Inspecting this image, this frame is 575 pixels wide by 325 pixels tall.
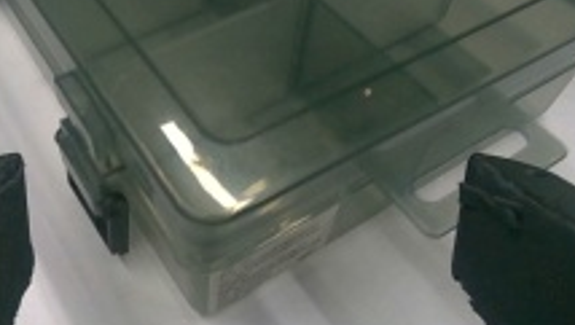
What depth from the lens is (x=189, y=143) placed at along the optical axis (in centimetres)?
10.9

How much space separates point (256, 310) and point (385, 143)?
0.180 feet

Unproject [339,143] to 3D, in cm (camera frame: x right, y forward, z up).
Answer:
(1.0, 11.5, 0.4)

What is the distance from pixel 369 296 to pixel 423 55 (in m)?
0.061

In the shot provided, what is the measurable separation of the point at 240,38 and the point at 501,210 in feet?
0.271

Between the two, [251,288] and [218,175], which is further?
[251,288]

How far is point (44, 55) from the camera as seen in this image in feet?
0.458

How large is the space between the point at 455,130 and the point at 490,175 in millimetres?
46

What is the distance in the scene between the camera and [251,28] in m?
0.148

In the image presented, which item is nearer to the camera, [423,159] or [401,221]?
[423,159]

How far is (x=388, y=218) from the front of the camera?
0.166 meters

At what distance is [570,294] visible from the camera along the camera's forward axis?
0.253 ft

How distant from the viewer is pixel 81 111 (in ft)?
0.378

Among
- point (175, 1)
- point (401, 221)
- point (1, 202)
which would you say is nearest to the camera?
point (1, 202)

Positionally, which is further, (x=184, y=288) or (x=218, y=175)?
(x=184, y=288)

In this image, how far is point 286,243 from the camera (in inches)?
5.24

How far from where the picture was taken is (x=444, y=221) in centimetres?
12.7

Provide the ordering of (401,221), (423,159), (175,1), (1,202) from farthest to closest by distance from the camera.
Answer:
1. (175,1)
2. (401,221)
3. (423,159)
4. (1,202)

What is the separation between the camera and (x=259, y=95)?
6.77 inches

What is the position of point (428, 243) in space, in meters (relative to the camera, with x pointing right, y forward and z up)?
(0.036, 0.163, -0.021)

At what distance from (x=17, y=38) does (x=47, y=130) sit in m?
0.043

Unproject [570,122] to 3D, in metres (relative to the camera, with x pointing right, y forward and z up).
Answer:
(0.085, 0.195, 0.013)

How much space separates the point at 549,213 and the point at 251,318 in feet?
0.273
